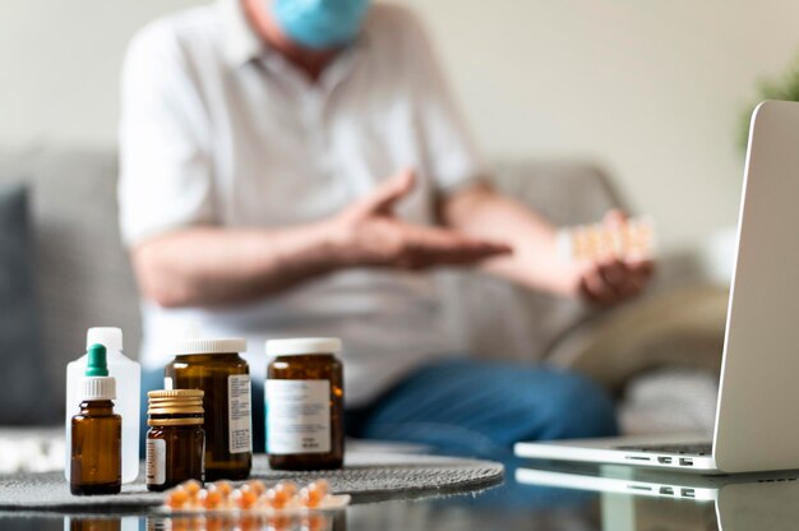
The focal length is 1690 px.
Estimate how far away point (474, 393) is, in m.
1.546
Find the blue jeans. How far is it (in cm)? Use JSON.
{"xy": [472, 407], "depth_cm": 153.4}
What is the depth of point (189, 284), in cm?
156.1
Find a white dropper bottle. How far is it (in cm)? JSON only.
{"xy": [123, 393], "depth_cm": 98.7}
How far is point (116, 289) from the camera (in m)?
1.920
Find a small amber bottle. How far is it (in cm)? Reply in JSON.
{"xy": [96, 432], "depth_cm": 91.3}
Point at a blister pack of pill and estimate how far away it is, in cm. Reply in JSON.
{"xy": [252, 498], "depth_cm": 84.9}
